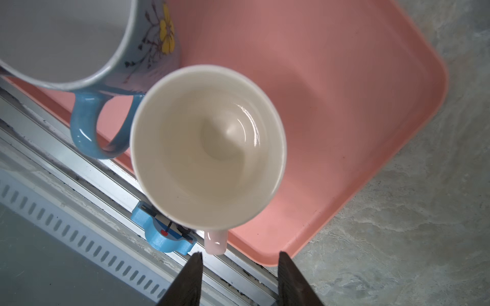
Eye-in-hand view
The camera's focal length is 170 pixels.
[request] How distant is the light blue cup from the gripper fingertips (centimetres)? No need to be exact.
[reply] 11 cm
